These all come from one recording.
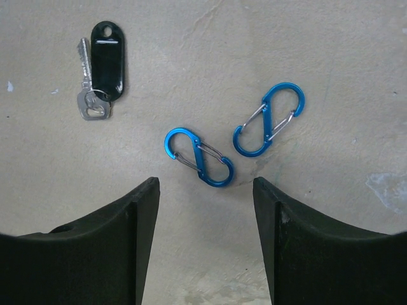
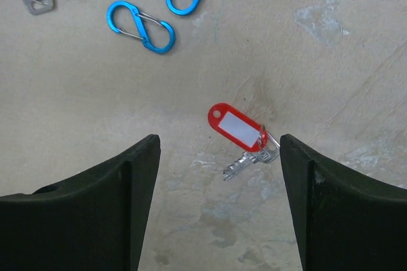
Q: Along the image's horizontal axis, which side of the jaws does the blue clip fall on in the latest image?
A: Left.
